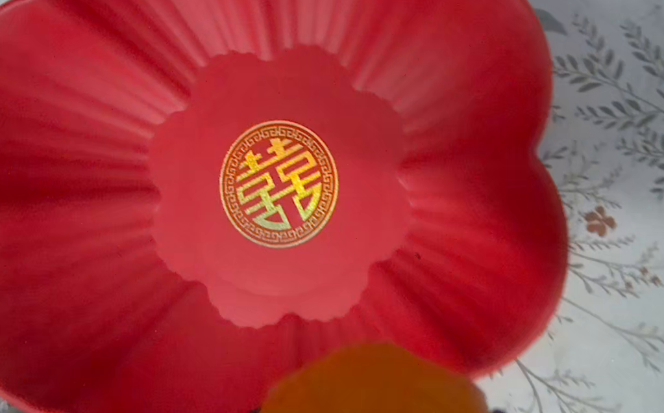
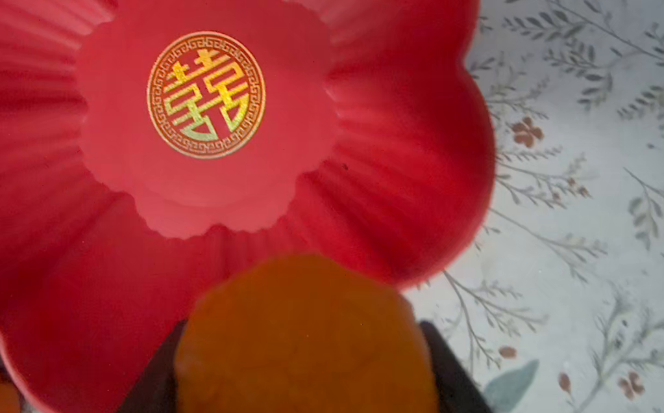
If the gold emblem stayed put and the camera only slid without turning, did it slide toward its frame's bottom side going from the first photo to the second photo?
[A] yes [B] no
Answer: A
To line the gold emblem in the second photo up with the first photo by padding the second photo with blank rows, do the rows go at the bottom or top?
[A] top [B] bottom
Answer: A
